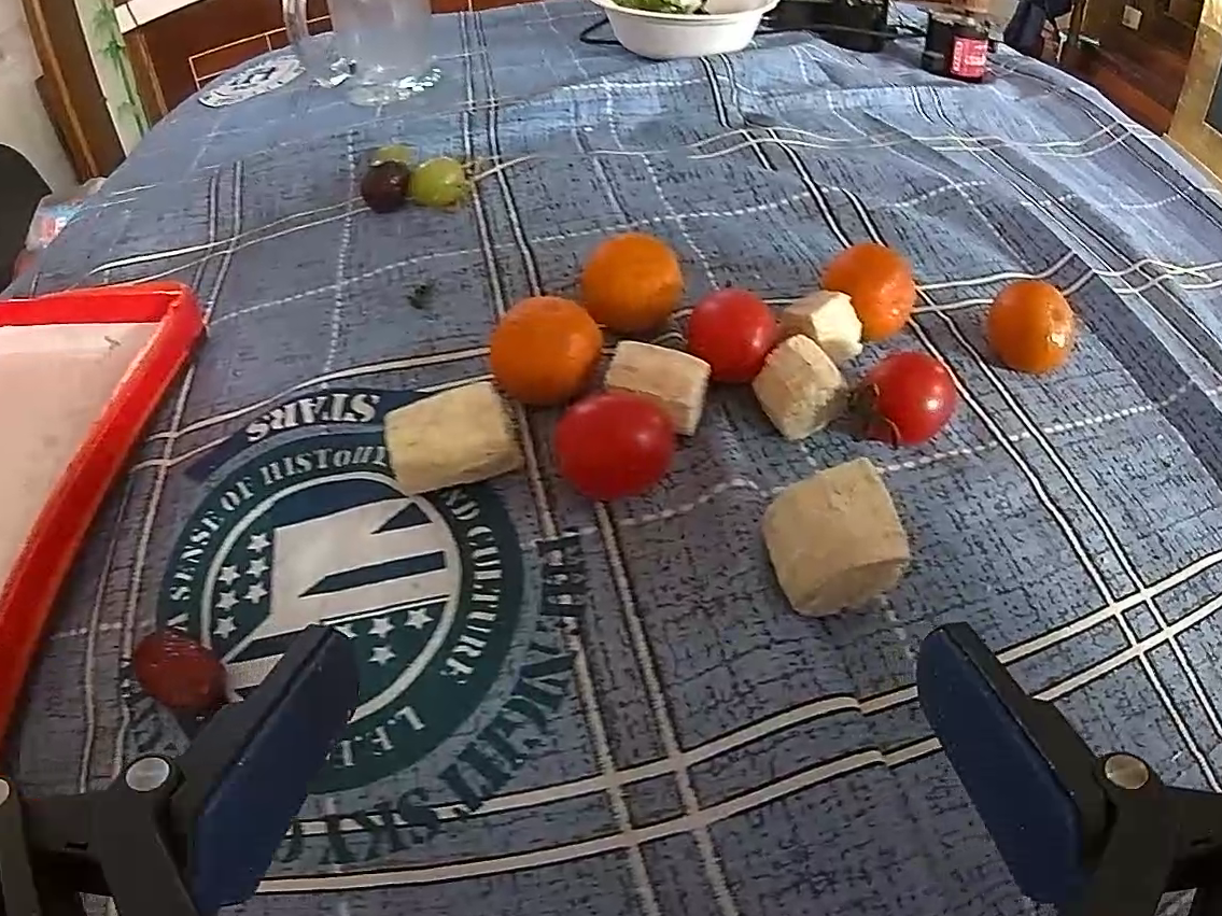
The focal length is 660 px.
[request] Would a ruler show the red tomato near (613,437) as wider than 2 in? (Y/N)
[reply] N
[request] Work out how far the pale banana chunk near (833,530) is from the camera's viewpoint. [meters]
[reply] about 0.149 m
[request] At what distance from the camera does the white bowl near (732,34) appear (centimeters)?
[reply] about 43.8 cm
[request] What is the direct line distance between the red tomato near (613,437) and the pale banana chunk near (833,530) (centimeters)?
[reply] about 6.3 cm
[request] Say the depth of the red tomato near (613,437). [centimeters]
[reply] about 17.6 cm
